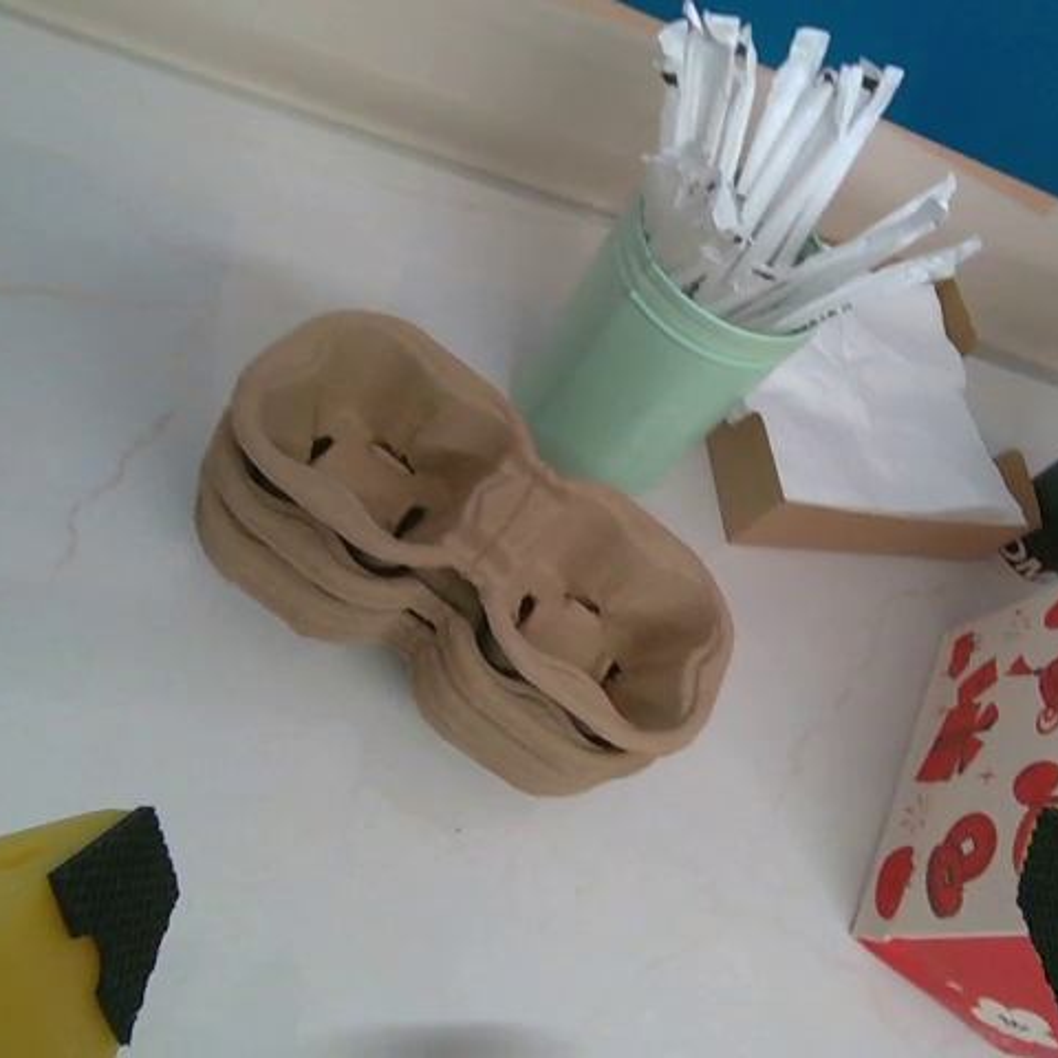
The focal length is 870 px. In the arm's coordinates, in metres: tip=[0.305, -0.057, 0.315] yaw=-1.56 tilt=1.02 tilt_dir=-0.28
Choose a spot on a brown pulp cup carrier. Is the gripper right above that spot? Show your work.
Brown pulp cup carrier: pixel (499, 545)
Going straight down, the gripper lands at: (269, 962)
Gap right in the picture ≈ 0.048 m
Gap up in the picture ≈ 0.136 m
Picture right, in the arm's axes = (cos(yaw), sin(yaw)) = (cos(-1.56), sin(-1.56)) = (0.011, -1.000)
Picture up, in the arm's axes = (-sin(yaw), cos(yaw)) = (1.000, 0.011)
Move = gap right · picture right + gap up · picture up = 0.048 · (0.011, -1.000) + 0.136 · (1.000, 0.011) = (0.137, -0.047) m
Goal = tip + move = (0.305, -0.057) + (0.137, -0.047) = (0.442, -0.104) m
Length of the move = √(0.137² + (-0.047)²) = 0.145 m
Lined up (within 0.02 m)? 0.145 ≥ 0.02, so no
